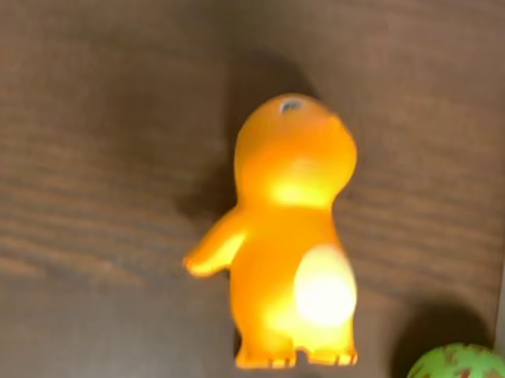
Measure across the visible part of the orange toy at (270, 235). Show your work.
Real size ≈ 13.2 cm
Edge pixels: (270, 101), (270, 366)
Size in the image = 366 − 101 = 265 px
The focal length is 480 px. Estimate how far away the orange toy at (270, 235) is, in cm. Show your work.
Depth = focal length × real size / size in the image = 480 × 13.2 / 265 = 23.9 cm
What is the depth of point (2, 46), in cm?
29.7
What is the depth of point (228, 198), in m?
0.30
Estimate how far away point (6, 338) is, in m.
0.28
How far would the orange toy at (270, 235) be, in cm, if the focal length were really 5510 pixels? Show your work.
Depth = focal length × real size / size in the image = 5510 × 13.2 / 265 = 274.5 cm
